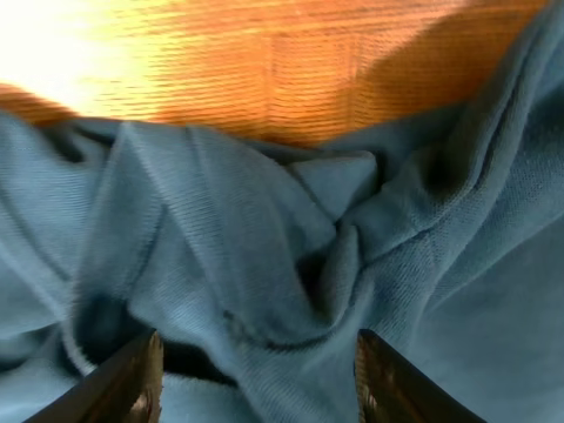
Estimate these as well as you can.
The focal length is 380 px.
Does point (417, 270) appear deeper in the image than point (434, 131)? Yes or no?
no

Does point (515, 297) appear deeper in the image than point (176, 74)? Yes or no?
yes

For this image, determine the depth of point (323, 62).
157 millimeters

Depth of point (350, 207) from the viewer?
166 millimeters

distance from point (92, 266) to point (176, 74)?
83 millimeters

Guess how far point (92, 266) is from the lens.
148 millimeters

